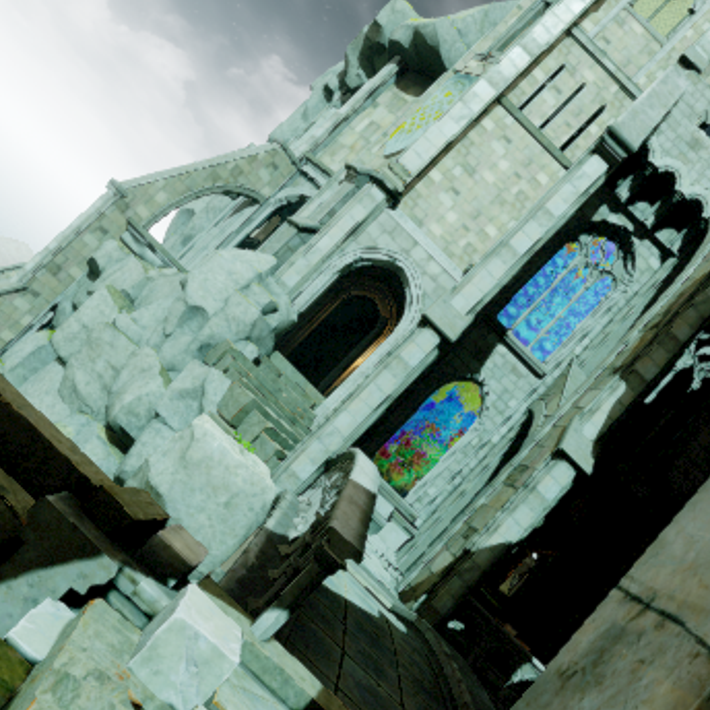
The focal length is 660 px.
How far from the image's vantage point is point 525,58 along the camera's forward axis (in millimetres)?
21330

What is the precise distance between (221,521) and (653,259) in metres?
16.1

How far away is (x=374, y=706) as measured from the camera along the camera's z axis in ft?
21.9

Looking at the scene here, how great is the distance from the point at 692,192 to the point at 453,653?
658 inches

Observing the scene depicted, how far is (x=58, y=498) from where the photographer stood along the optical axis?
4867mm

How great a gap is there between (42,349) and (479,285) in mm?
15001

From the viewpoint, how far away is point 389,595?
14.1m

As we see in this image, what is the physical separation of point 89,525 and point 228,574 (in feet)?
5.12

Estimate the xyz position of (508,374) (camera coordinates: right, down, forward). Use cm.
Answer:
(497, 64, 2075)

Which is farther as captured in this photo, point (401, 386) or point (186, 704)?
point (401, 386)

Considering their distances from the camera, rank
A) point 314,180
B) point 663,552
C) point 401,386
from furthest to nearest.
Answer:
1. point 314,180
2. point 401,386
3. point 663,552

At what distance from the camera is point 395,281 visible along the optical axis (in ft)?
86.6

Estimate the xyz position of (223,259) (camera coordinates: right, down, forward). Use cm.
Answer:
(-373, -277, 1964)

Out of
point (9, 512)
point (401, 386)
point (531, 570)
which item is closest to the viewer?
point (9, 512)

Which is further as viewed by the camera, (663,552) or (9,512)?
(9,512)

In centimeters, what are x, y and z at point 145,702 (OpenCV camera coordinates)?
(-123, 207, 397)

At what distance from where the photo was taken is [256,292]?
19.5m

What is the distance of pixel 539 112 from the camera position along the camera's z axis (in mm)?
21710

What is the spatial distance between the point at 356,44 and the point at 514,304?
16705 millimetres

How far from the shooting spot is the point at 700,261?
17281 mm

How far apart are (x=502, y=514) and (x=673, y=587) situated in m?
13.6

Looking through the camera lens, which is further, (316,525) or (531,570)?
(531,570)

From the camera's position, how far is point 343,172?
72.5ft
